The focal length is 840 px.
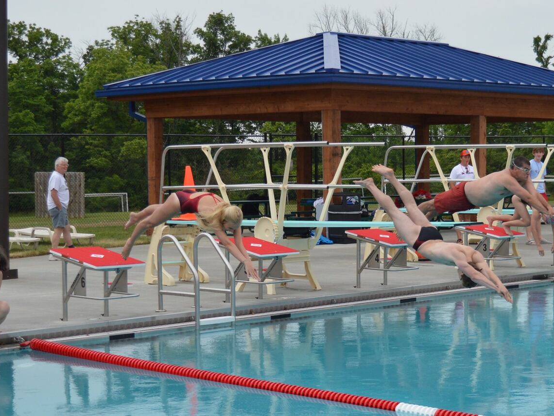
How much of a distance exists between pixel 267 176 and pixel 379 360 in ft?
13.7

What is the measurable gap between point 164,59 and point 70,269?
3186cm

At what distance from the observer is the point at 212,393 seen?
6417 millimetres

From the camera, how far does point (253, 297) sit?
10.4m

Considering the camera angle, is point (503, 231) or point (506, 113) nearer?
point (503, 231)

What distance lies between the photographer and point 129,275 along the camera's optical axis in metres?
12.7

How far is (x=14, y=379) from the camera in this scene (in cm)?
687

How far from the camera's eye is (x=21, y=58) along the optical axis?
4165 cm

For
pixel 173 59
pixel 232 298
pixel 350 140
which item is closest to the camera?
pixel 232 298

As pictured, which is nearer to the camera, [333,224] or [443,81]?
[333,224]

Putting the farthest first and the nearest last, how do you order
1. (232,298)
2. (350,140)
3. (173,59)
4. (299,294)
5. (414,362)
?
(173,59) → (350,140) → (299,294) → (232,298) → (414,362)

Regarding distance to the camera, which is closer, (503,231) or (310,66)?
(503,231)

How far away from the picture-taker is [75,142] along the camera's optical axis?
107 ft

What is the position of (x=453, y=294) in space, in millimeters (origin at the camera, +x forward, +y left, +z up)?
(11100, -2326, -1142)

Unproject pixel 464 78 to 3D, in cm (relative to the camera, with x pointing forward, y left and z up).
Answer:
(1700, -380, 262)

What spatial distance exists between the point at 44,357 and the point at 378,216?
628cm

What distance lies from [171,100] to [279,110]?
2.78m

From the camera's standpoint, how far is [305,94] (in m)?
15.9

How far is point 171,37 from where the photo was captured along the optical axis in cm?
4419

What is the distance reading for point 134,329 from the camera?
28.1ft

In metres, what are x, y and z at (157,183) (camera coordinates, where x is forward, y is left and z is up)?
(17.81, 2.50, 0.52)

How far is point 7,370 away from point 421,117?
17724mm

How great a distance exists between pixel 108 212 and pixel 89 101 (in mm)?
9728
